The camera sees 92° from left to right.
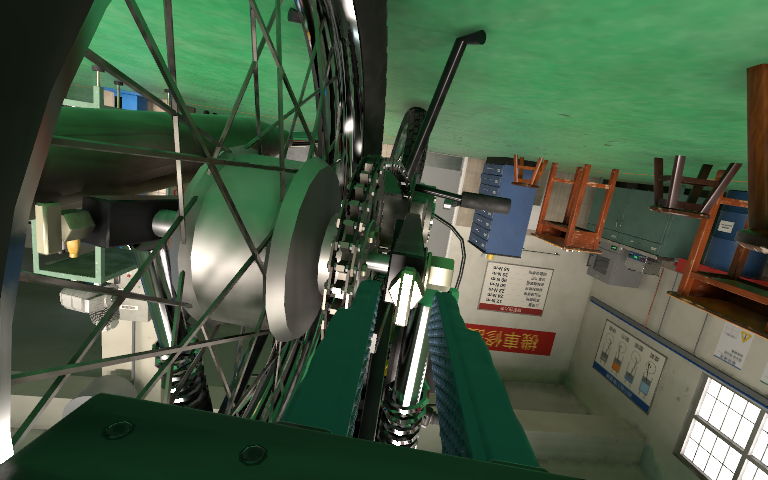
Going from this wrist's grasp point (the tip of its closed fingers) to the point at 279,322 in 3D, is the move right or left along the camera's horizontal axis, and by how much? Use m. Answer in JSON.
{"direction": "left", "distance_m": 0.083}

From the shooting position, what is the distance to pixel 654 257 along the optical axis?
421.2cm

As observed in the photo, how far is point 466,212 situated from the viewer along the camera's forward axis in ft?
18.772

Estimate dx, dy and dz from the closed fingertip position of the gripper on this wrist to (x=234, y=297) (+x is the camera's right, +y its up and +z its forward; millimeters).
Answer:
(-112, -2, 47)

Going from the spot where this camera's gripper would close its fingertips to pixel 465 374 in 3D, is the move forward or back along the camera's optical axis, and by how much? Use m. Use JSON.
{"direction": "back", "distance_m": 0.084}

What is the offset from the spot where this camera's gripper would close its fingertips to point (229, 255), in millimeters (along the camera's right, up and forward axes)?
(-112, 27, 37)

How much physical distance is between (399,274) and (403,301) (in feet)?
0.070

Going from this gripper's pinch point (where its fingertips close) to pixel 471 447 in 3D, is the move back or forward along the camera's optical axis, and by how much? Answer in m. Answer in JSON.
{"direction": "back", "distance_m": 0.114}

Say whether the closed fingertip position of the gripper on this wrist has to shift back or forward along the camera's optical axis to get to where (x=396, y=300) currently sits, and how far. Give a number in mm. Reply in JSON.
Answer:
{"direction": "forward", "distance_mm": 22}

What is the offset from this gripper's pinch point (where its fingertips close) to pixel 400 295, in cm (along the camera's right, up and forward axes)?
(-0.2, 0.5, 1.0)

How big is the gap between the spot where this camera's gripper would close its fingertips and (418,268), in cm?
4.8

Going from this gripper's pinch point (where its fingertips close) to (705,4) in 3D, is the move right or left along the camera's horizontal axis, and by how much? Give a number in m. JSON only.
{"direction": "right", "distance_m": 0.351}

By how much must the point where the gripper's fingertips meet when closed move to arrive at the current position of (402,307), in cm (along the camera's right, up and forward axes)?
(-0.1, -0.2, 1.1)

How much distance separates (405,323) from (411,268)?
3.2 cm

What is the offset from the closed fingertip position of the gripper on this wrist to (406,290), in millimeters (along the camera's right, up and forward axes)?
(2, 8, 9)

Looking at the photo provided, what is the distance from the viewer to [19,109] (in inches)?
2.87

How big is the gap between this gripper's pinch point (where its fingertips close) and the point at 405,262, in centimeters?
4.9

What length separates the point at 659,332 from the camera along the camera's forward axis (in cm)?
483.2

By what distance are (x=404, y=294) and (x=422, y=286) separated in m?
0.024

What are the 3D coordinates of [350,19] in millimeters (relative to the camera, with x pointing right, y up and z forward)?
(-31, 203, 343)
